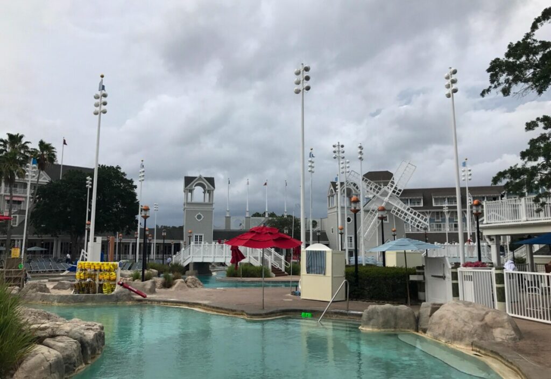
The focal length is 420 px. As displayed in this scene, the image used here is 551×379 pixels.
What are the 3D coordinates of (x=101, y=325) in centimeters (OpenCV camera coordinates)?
(-413, 322, 985)

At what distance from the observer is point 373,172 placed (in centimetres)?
7462

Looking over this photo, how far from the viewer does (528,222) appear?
19.6m

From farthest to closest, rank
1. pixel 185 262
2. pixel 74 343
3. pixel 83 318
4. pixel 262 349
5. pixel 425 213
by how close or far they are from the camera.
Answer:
pixel 425 213
pixel 185 262
pixel 83 318
pixel 262 349
pixel 74 343

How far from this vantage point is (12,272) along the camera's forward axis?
1850 centimetres

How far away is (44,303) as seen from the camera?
56.0ft

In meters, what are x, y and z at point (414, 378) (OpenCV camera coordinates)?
(2.50, 3.39, 7.45)

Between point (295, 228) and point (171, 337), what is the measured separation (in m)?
63.4

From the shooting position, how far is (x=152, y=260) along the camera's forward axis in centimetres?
5150

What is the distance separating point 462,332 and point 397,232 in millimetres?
52306

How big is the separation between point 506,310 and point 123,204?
5162cm

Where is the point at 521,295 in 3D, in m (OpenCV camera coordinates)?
(6.80, 2.94, 11.49)

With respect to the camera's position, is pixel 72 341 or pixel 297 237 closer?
pixel 72 341

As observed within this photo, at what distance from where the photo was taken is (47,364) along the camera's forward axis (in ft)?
21.2

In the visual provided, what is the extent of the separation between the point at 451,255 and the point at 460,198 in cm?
1822

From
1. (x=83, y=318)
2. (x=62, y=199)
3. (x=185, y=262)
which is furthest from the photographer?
(x=62, y=199)

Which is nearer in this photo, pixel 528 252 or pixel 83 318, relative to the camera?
pixel 83 318

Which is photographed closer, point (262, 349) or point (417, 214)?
point (262, 349)

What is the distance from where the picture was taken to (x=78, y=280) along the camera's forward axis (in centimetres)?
1831

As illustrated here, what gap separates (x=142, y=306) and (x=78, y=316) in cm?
312

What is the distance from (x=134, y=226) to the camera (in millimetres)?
56625

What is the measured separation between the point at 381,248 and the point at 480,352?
605cm

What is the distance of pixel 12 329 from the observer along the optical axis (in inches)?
244
